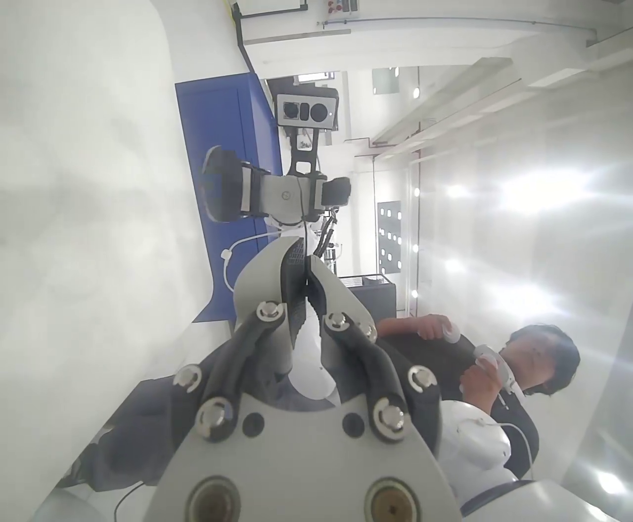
1. Now find how far point (377, 24) is from point (439, 272). I need it in meters.
5.3 m
2. distance camera point (156, 425)
I need it in meters.
0.7 m
3. Camera-to-point (439, 272) range in meters?
6.1 m
